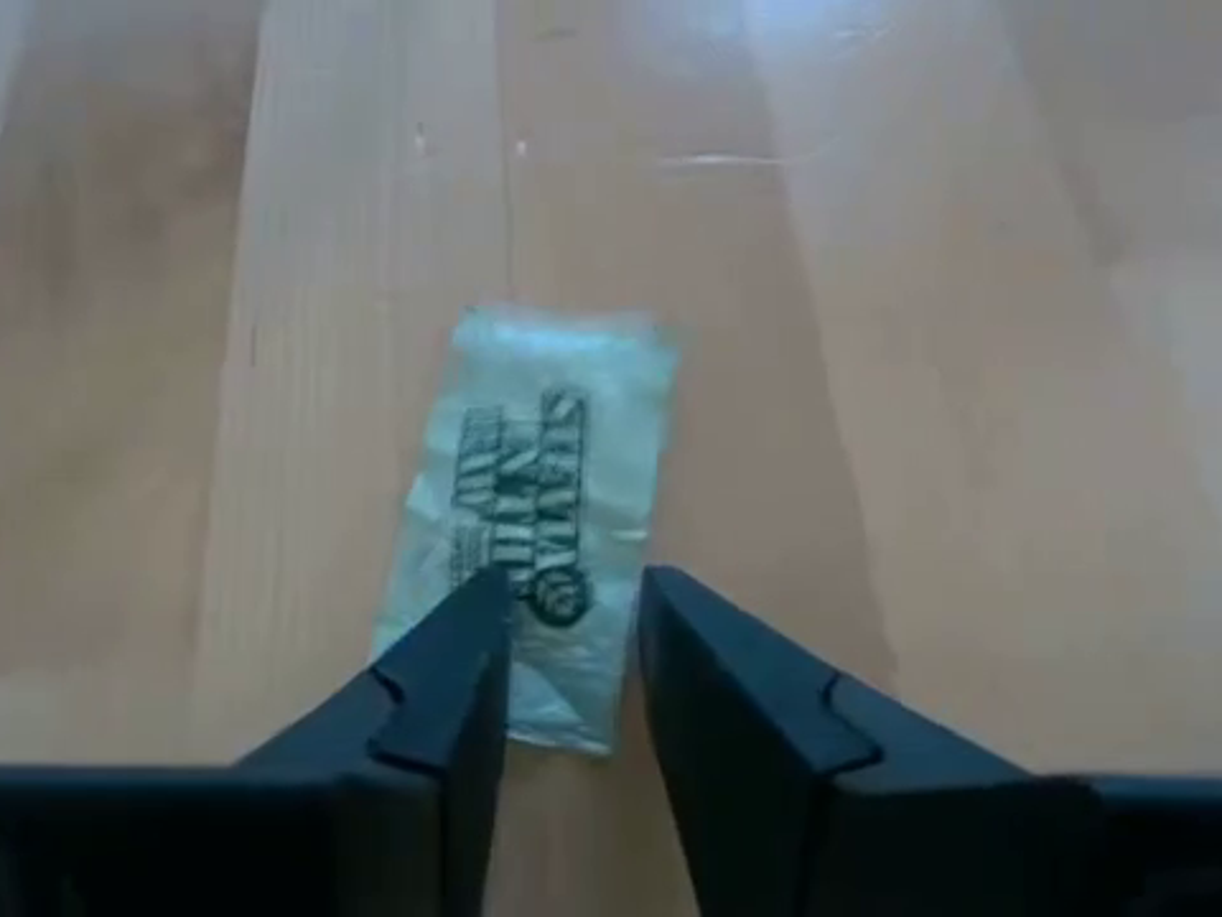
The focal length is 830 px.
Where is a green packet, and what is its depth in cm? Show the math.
Location: (548, 424)
Opposite edges: (408, 500), (644, 539)
Size in pixels = sqrt((644 - 408)**2 + (539 - 500)**2) = 239 px
True size ~ 3.4 cm
Depth = focal length * true size / size in pixels = 830 * 3.4 / 239 = 11.8 cm
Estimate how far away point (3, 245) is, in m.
0.14
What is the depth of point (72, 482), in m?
0.12
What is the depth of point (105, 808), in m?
0.04
